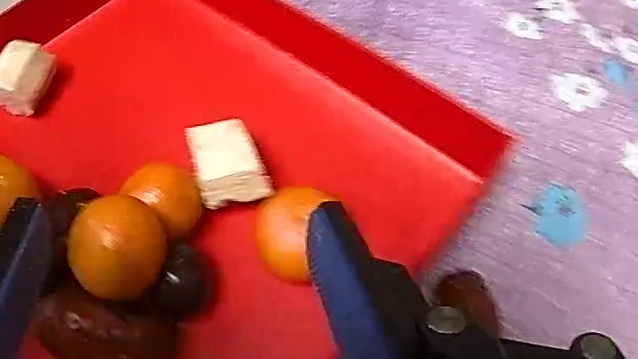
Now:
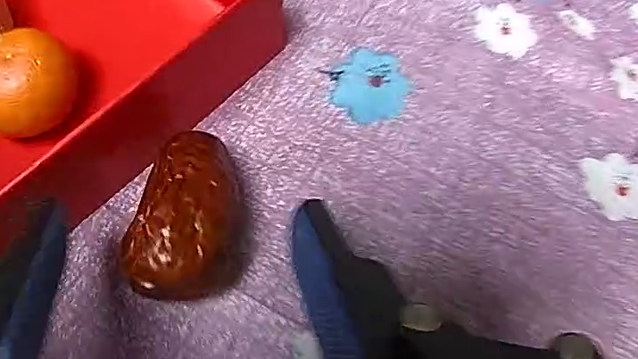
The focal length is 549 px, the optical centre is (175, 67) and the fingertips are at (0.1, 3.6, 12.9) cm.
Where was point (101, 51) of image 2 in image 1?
[352, 199]
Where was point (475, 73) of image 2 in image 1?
[628, 198]
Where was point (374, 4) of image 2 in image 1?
[554, 145]
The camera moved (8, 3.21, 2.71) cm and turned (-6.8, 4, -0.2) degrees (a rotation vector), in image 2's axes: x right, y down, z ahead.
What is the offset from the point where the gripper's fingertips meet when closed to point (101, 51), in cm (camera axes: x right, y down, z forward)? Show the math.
Same point in image 1: (352, 199)
Lens distortion: small
Corrected for the turn = (352, 199) rotated by (6.8, -4, 0.2) degrees = (307, 130)
Parallax in x = 307 - 101 = 206 px
Pixels from centre = 307 - 175 = 132 px
Depth = (focal length × move right - pixels from centre × move ahead) / parallax = (549 × 8 - 132 × 2.71) / 206 = (4392 - 357.72) / 206 = 4034.28 / 206 = 19.6 cm
Right of the camera = (x - centre x) × depth / focal length = (101 - 175) × 19.6 / 549 = -2.6 cm
Down from the camera = (y - centre y) × depth / focal length = (51 - 67) × 19.6 / 549 = -0.6 cm
From the fingertips = (right, down, depth) - fingertips = (-2.6, -0.6, 19.6) - (0.1, 3.6, 12.9) = (-2.7, -4.2, 6.7) cm
Would the fingertips close on that exact spot? no
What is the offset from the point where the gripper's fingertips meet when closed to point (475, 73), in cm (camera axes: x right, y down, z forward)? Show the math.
Same point in image 1: (628, 198)
Lens distortion: too large to triangulate
Estimated depth ≈ 15.3 cm
Right of the camera ≈ 9.4 cm
Down from the camera ≈ 0.2 cm
From the fingertips = (right, down, depth) - fingertips = (9.4, 0.2, 15.3) - (0.1, 3.6, 12.9) = (9.3, -3.4, 2.4) cm
Would the fingertips close on that exact spot? no
